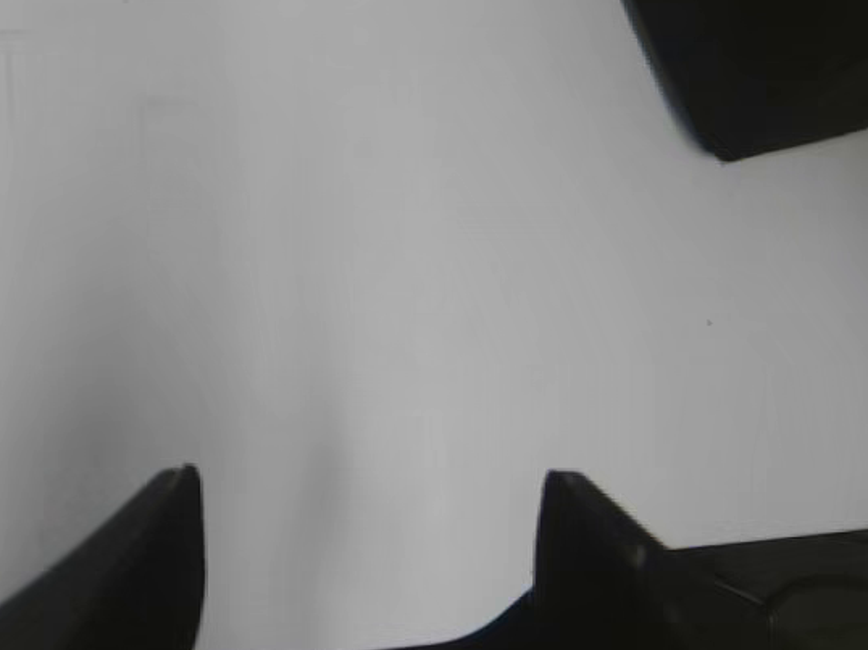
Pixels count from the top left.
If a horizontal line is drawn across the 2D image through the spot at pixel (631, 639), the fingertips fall above it.
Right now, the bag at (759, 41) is 0.240 metres from the gripper tips.
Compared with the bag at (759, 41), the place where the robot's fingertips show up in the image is lower.
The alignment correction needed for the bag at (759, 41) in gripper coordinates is 0.134 metres right and 0.065 metres up.
